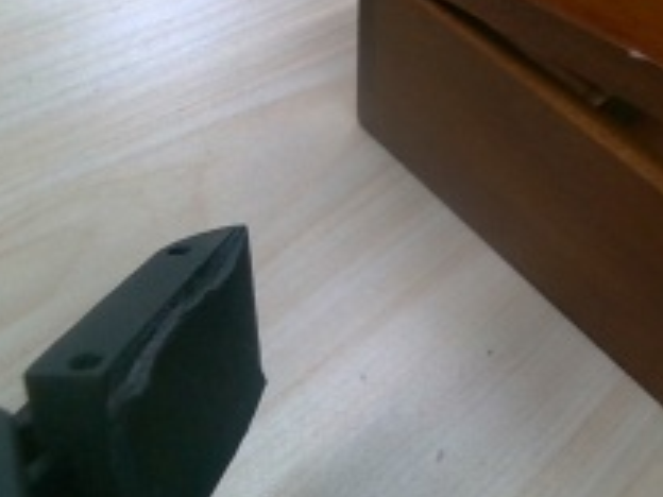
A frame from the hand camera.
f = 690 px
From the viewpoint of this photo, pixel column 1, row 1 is 21.9 centimetres away.
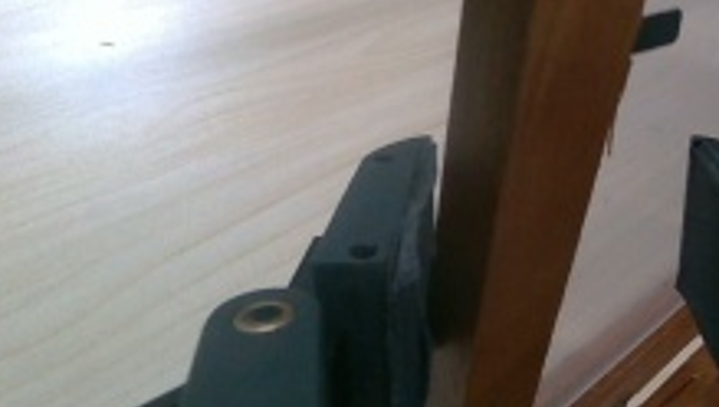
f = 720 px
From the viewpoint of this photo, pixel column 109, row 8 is 30.2 centimetres away.
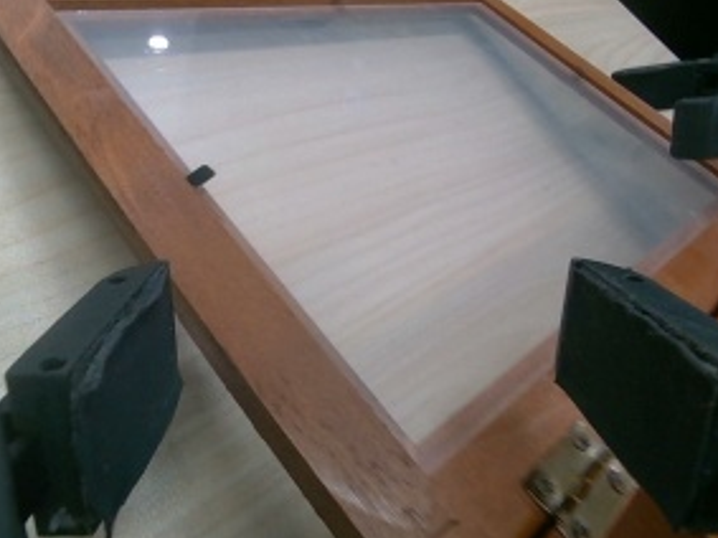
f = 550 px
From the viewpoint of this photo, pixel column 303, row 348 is 9.1 centimetres away.
